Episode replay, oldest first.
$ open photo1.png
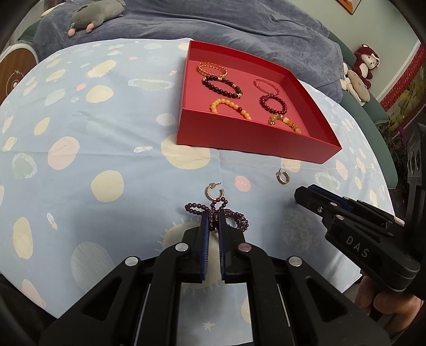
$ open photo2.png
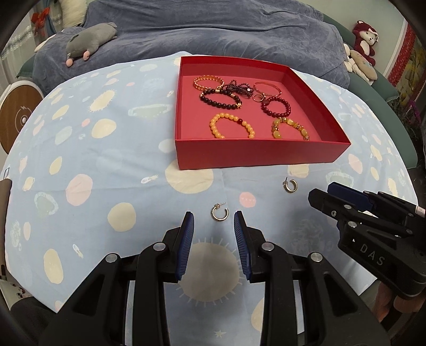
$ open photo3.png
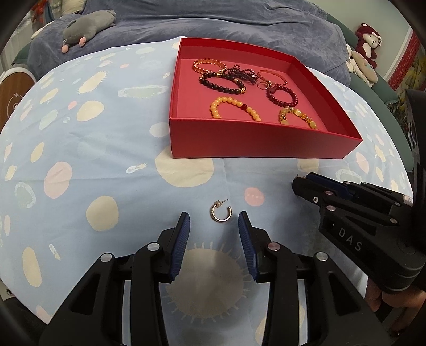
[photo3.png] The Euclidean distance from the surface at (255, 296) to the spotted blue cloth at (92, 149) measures 8.4 in.
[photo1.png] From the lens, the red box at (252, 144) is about 7.1 in away.
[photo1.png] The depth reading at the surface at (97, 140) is 5.8 in.
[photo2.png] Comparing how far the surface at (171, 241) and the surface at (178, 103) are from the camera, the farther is the surface at (178, 103).
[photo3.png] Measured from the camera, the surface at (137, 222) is 4.7 in away.
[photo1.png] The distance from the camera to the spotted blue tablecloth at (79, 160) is 5.2 in.
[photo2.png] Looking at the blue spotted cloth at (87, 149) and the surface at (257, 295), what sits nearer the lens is the surface at (257, 295).
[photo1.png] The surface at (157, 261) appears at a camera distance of 2.7 in.
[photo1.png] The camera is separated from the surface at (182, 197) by 5.8 in.
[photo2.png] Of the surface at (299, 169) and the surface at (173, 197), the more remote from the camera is the surface at (299, 169).
